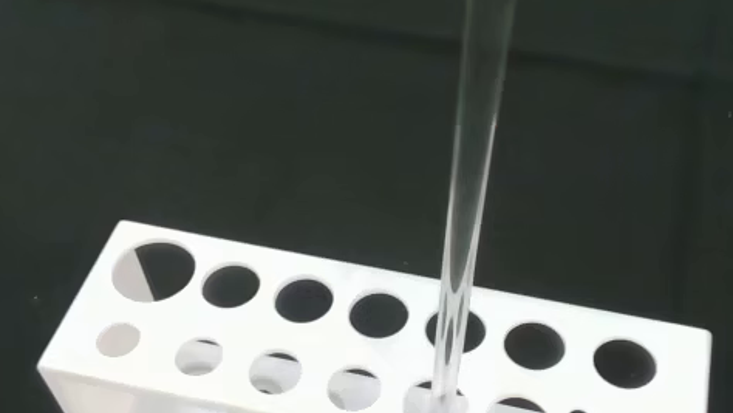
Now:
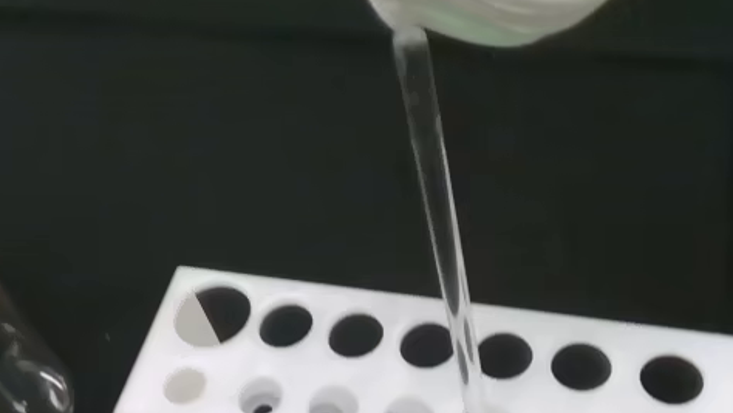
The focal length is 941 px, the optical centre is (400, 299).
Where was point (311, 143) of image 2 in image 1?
[265, 115]
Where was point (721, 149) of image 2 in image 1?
[676, 153]
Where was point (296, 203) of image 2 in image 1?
[245, 174]
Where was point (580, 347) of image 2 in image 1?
[534, 326]
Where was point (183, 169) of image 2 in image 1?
[128, 131]
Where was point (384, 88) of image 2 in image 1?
[343, 68]
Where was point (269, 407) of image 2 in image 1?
[208, 368]
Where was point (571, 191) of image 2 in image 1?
[526, 183]
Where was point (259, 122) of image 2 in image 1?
[211, 91]
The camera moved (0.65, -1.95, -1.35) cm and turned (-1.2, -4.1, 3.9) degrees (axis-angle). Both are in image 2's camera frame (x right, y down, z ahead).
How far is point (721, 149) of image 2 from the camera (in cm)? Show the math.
Match in image 1: (676, 153)
Lens distortion: small
Without the rotation = (676, 153) rotated by (1.2, 4.1, -3.9) degrees = (740, 108)
Parallax in y = 108 - 149 = -41 px
Pixels from centre = 108 - 299 = -191 px
Depth = (focal length * move down - pixels from centre * move ahead) / parallax = (941 * (-1.95) - (-191) * (-1.35)) / (-41) = (-1834.95 - 257.85) / (-41) = -2092.8 / (-41) = 51.0 cm
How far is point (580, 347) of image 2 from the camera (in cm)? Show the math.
Match in image 1: (534, 326)
Lens distortion: small
Without the rotation = (534, 326) rotated by (1.2, 4.1, -3.9) degrees = (604, 295)
Parallax in y = 295 - 347 = -52 px
Pixels from centre = 295 - 299 = -4 px
Depth = (focal length * move down - pixels from centre * move ahead) / parallax = (941 * (-1.95) - (-4) * (-1.35)) / (-52) = (-1834.95 - 5.4) / (-52) = -1840.35 / (-52) = 35.4 cm
